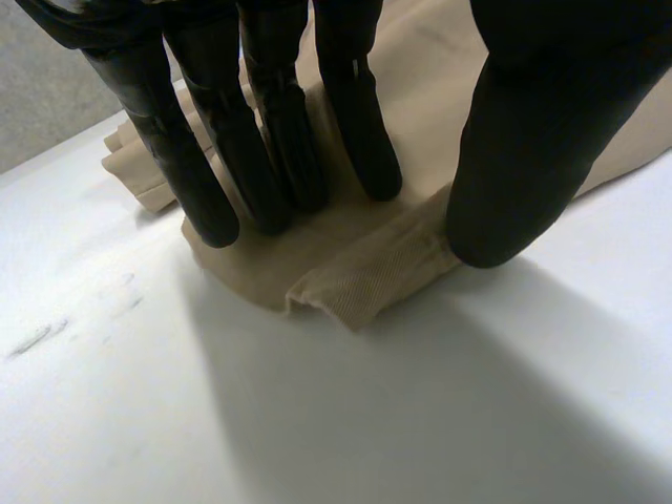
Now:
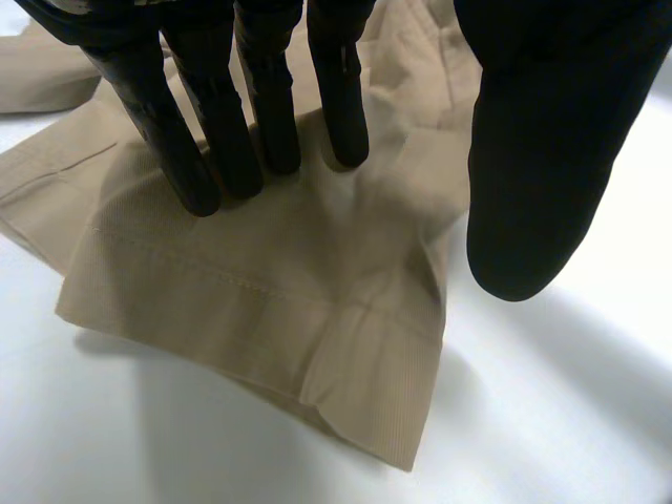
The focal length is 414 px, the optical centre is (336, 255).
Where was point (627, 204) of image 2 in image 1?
out of view
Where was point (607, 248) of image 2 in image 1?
out of view
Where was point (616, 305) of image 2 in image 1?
out of view
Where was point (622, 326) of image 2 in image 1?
out of view
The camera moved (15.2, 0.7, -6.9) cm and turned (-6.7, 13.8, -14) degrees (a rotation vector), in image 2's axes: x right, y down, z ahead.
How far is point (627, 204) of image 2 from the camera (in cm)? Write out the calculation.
Match in image 1: out of view, so can't triangulate
Depth by eye: about 22.3 cm
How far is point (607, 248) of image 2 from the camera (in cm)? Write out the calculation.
Match in image 1: out of view, so can't triangulate
Depth by eye: about 20.6 cm
